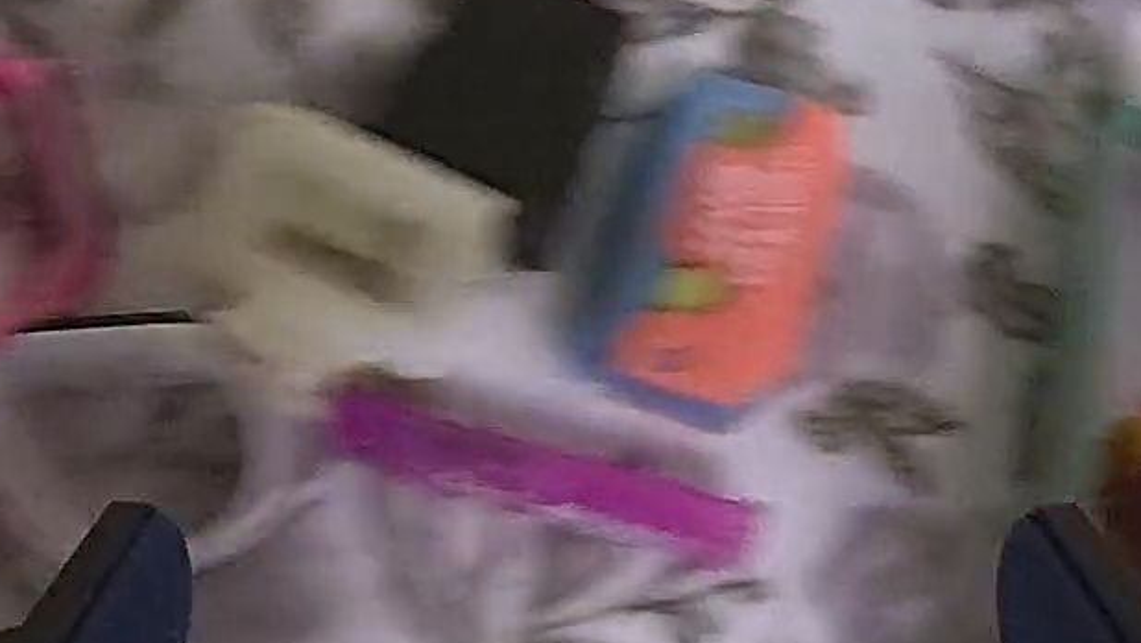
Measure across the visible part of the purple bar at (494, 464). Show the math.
Real span: about 8.0 cm
Endpoints: (328, 413), (750, 544)
Apparent span = sqrt((750 - 328)^2 + (544 - 413)^2) = 442 px
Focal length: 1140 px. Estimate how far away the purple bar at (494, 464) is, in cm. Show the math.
Depth = focal length * real span / apparent span = 1140 * 8.0 / 442 = 20.6 cm
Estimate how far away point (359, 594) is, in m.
0.20
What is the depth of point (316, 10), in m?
0.25
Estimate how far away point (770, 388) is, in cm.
22.7
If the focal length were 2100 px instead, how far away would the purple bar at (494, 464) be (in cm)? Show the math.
Depth = focal length * real span / apparent span = 2100 * 8.0 / 442 = 38.0 cm
